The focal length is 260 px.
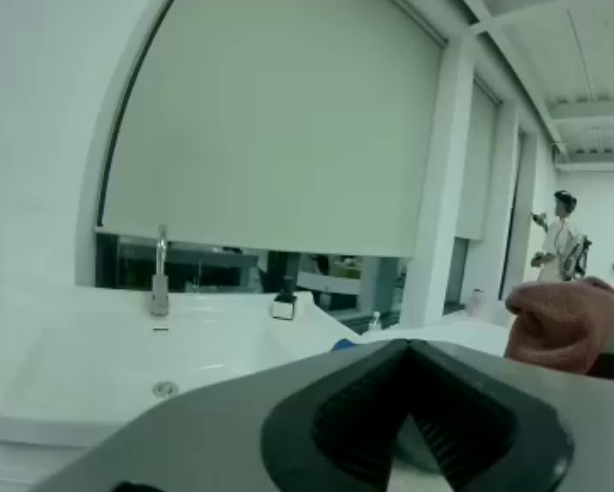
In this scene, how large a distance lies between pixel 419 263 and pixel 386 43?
120.6 centimetres

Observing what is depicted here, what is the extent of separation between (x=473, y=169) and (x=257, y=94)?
147.4 cm

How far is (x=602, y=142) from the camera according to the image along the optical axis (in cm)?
144.9

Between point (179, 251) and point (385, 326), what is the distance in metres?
1.161

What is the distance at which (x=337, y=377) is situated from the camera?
80 millimetres

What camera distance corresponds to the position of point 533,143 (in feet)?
5.622

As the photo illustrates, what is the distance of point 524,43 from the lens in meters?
0.991

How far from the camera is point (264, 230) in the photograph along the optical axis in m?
1.046

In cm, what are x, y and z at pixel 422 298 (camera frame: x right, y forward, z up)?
(61.9, 130.9, -30.7)

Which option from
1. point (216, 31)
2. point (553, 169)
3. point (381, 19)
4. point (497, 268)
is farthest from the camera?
point (553, 169)

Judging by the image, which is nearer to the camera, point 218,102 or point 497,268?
point 218,102

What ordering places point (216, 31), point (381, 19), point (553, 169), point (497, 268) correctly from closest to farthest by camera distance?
point (216, 31)
point (381, 19)
point (497, 268)
point (553, 169)

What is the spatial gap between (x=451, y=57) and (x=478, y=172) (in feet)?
2.798

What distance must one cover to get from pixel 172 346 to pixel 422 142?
4.630 ft

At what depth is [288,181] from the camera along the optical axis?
103.6 centimetres

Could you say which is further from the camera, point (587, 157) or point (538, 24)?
point (587, 157)

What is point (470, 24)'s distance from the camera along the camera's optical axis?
0.955 meters

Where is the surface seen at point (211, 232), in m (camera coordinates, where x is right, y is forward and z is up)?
(-0.349, 0.975, 0.046)

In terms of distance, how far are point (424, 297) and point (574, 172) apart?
2.928 meters

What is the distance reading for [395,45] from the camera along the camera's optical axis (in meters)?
1.047

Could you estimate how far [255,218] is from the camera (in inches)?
40.27

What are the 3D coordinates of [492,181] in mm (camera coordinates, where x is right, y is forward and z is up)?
(1428, 1608, 507)
